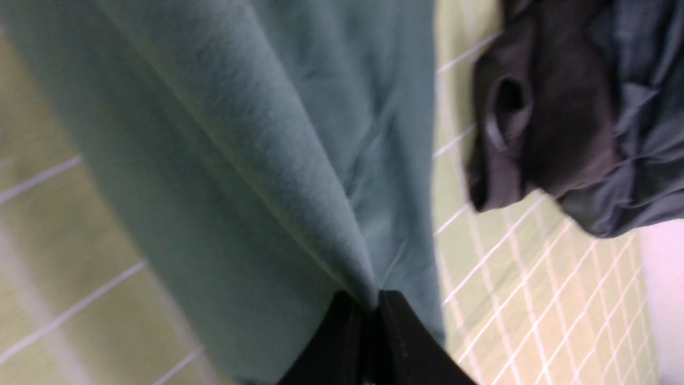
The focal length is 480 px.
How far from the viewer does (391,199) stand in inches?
12.05

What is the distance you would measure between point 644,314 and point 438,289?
1.535 ft

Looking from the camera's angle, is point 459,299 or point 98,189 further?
point 459,299

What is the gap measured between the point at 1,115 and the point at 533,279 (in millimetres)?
415

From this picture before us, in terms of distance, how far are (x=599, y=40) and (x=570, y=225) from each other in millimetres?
220

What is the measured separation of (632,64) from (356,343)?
1.119 ft

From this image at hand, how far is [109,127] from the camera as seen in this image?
19.1 centimetres

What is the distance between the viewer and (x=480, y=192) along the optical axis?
0.37 m

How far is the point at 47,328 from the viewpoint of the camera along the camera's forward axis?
18.5 centimetres

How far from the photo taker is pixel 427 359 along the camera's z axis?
8.3 cm

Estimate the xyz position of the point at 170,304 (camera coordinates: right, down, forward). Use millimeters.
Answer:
(-81, 46, 217)

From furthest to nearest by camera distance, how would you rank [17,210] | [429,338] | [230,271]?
[230,271] → [17,210] → [429,338]

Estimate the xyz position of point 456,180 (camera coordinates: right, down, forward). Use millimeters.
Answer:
(77, -15, 358)

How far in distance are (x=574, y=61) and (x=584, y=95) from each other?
0.081ft

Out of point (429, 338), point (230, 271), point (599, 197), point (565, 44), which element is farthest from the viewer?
point (599, 197)

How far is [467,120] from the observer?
14.12 inches

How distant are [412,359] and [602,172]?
346 millimetres

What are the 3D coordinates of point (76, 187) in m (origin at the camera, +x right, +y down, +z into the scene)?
(-0.107, -0.005, 0.188)

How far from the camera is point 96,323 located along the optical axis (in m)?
0.20

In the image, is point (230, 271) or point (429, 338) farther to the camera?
point (230, 271)

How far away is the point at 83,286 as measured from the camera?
192 mm

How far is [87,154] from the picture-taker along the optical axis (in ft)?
0.62

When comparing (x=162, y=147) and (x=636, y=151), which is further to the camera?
(x=636, y=151)
